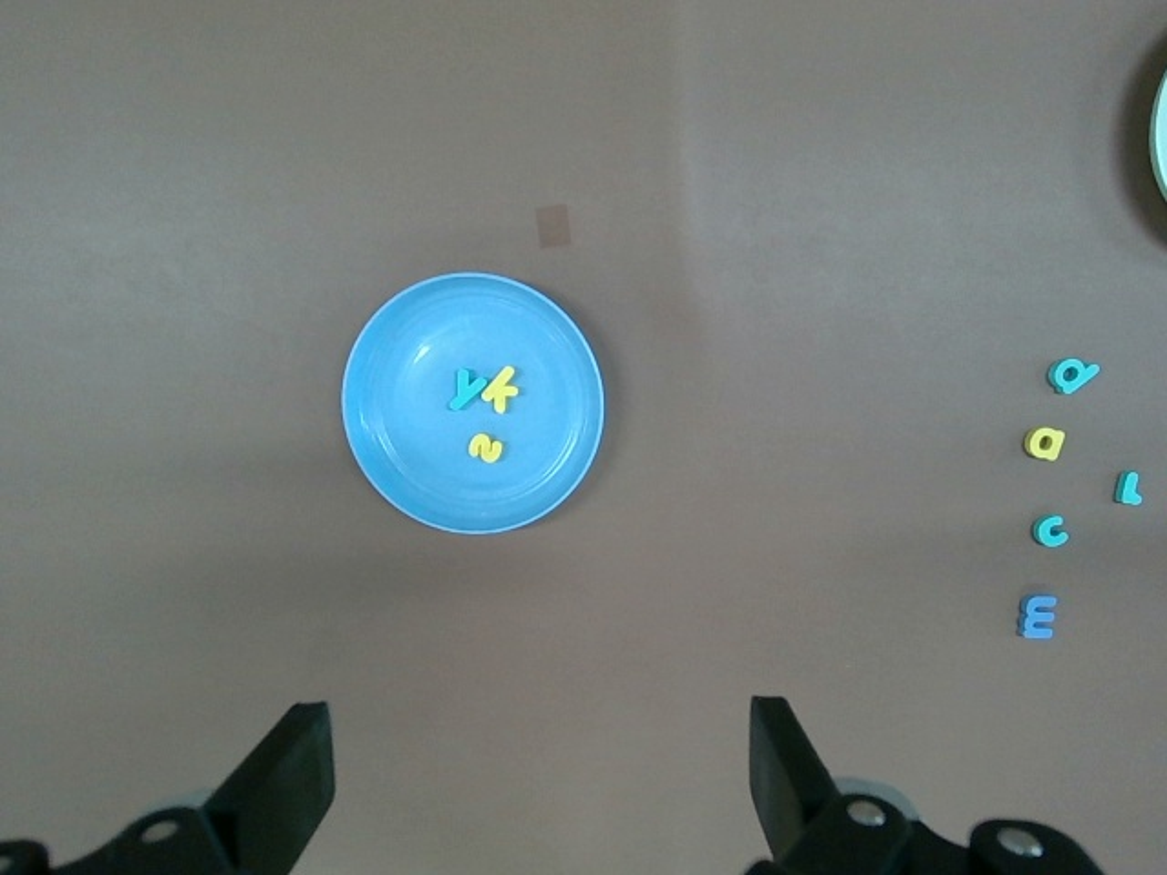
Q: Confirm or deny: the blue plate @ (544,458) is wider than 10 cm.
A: Yes.
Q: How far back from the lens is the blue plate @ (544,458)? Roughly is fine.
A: 55 cm.
